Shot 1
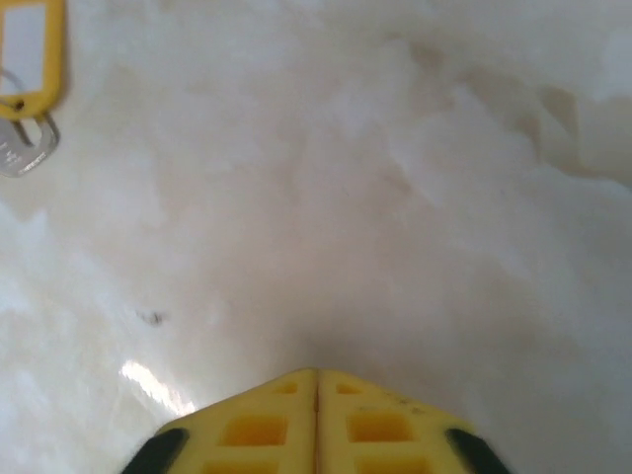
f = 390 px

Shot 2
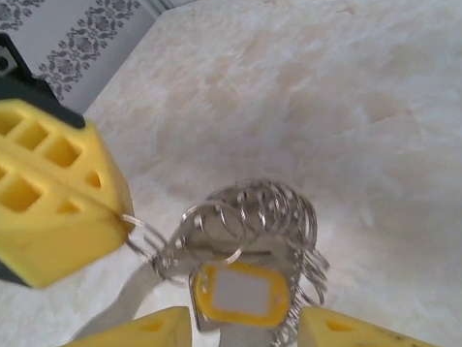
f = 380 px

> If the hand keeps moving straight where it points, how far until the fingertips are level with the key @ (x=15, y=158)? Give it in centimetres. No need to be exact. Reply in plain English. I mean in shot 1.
About 4 centimeters, forward only.
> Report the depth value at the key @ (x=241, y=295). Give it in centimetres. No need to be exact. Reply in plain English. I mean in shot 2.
The key @ (x=241, y=295) sits about 13 centimeters away.
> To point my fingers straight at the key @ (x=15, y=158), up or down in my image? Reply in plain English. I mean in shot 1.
Up.
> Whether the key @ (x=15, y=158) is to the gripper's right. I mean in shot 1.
No
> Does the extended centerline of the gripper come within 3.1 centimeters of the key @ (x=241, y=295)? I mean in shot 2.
Yes
